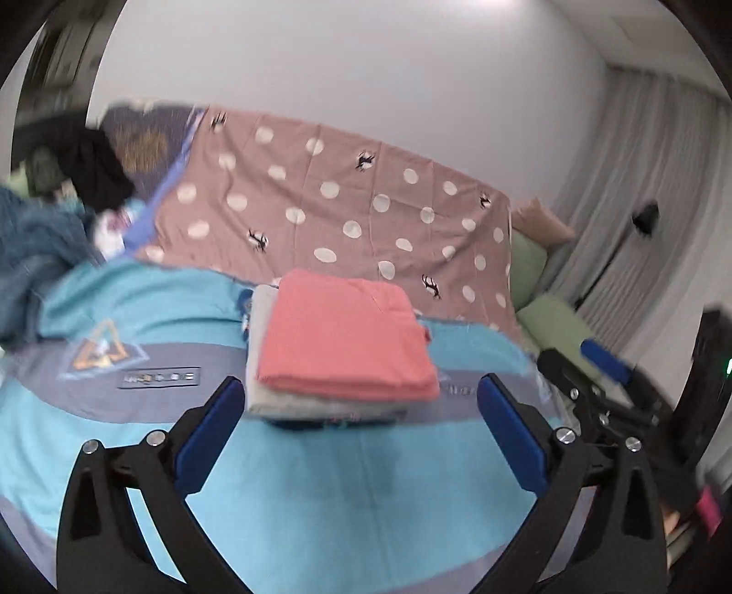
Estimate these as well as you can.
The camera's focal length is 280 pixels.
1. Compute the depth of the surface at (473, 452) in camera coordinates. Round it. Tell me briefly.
Somewhere near 0.38m.
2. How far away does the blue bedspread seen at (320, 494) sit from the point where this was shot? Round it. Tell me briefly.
Maybe 0.26m.
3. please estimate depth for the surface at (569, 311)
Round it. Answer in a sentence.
The depth is 1.04m.
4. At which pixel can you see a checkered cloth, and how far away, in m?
I can't spot any checkered cloth.
